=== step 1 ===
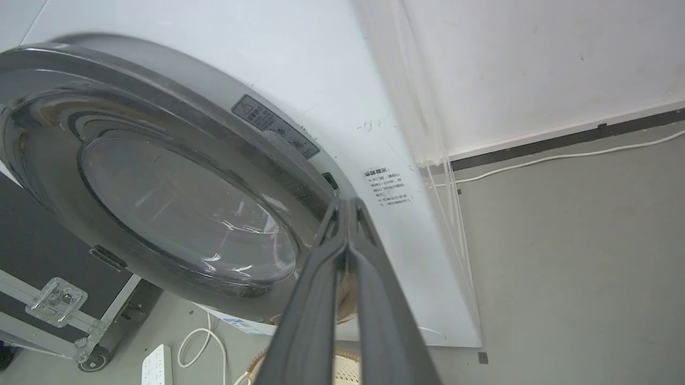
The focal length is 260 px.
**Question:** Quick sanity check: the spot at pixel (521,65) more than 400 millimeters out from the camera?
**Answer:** Yes

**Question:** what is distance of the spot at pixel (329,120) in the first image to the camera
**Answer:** The depth is 204 millimeters.

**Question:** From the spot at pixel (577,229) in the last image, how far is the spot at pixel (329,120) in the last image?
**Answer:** Roughly 684 millimeters in a straight line.

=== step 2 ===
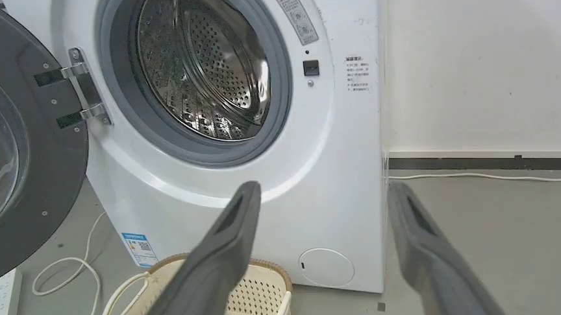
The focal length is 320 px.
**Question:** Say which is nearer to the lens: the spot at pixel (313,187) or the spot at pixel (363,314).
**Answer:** That would be the spot at pixel (313,187).

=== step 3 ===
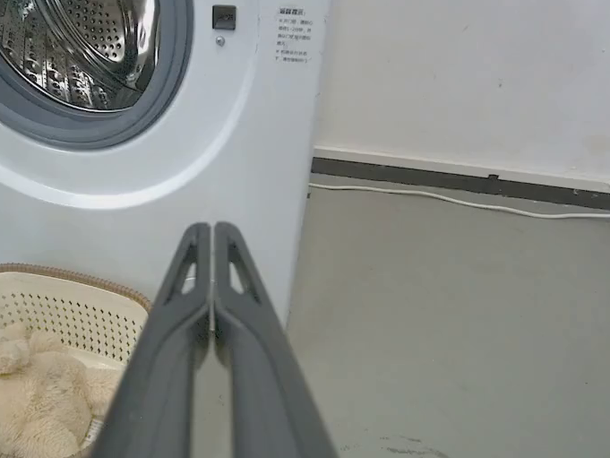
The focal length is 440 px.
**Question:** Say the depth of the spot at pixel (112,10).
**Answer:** It's roughly 706 millimeters from the lens.

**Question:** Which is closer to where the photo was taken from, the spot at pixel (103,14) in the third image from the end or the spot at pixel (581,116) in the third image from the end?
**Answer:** The spot at pixel (103,14) in the third image from the end, it seems.

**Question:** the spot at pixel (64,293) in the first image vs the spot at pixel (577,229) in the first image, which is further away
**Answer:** The farther one is the spot at pixel (64,293) in the first image.

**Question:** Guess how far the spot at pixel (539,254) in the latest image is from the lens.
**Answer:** Estimated at 970 millimeters.

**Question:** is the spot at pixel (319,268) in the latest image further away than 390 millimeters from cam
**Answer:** Yes

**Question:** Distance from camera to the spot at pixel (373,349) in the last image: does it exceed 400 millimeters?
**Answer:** Yes

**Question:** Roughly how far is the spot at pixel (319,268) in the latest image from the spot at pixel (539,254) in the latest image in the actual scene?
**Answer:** Close to 433 millimeters.

